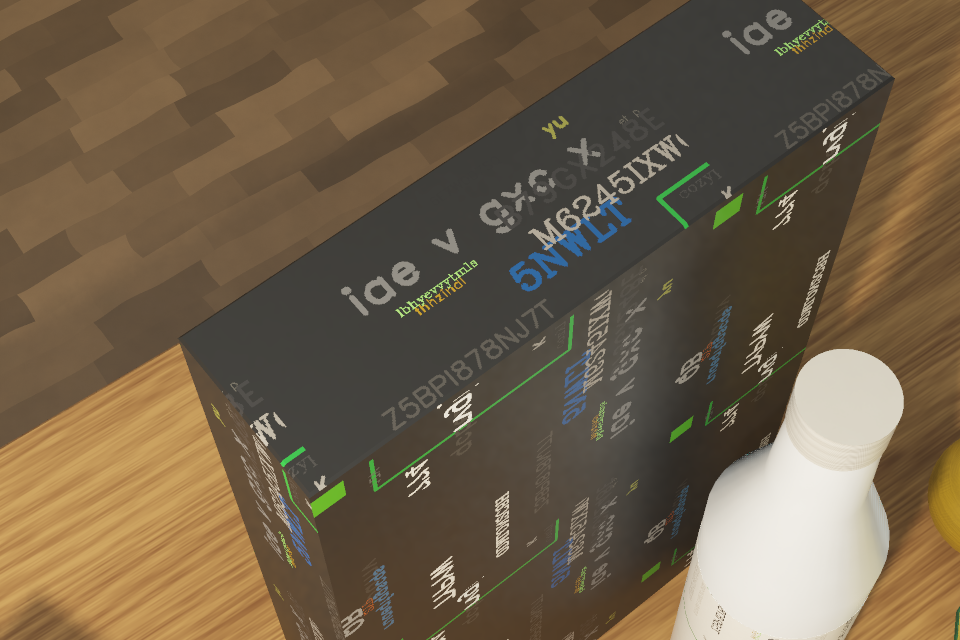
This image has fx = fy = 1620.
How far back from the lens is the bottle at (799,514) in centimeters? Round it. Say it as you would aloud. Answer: forty-eight centimetres
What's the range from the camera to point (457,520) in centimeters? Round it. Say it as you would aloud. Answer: forty-four centimetres
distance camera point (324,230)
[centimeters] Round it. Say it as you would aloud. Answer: one hundred forty-seven centimetres
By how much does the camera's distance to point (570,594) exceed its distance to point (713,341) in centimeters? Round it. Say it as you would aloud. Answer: ten centimetres
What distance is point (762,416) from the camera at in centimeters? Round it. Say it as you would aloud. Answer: fifty-eight centimetres
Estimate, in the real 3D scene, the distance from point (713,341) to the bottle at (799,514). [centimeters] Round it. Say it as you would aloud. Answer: six centimetres
